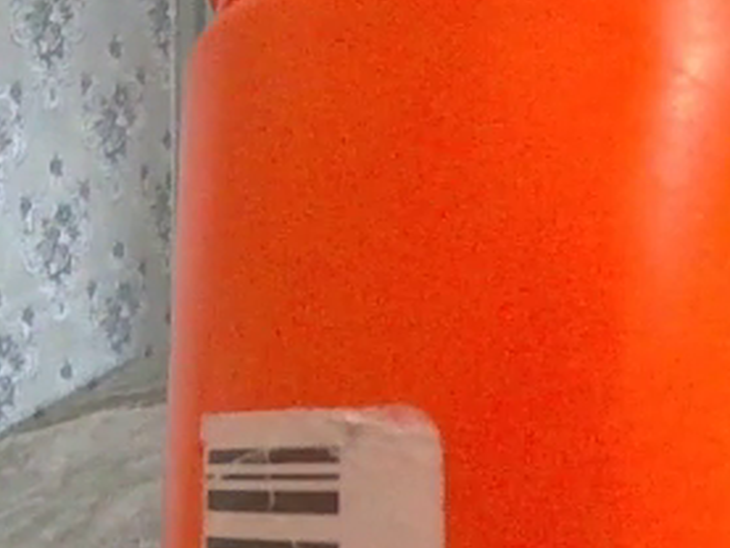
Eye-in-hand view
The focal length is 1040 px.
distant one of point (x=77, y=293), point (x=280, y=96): point (x=77, y=293)
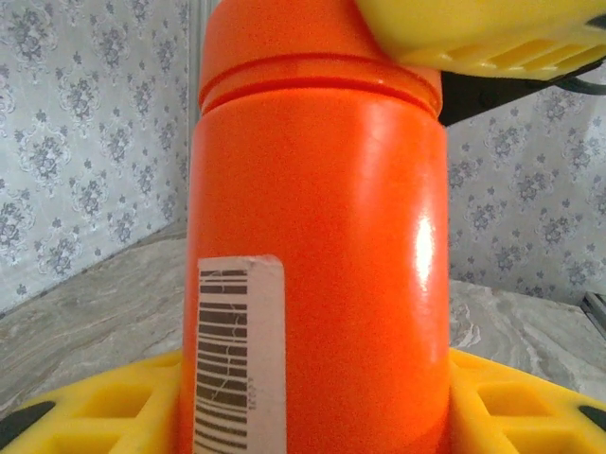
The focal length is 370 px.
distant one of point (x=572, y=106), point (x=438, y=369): point (x=572, y=106)
